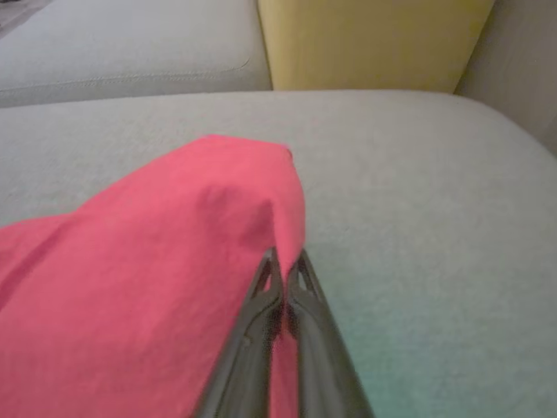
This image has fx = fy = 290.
Input: Tell me the depth offset from the point at [481, 381] to the point at [285, 93]. Round it.
Output: about 0.22 m
Input: Tell me the depth offset from the point at [32, 162] to the point at [264, 108]. Round it.
Output: about 0.07 m
Input: Tell me the depth offset from the point at [549, 359] to the point at [425, 112]. Round it.
Output: about 0.19 m
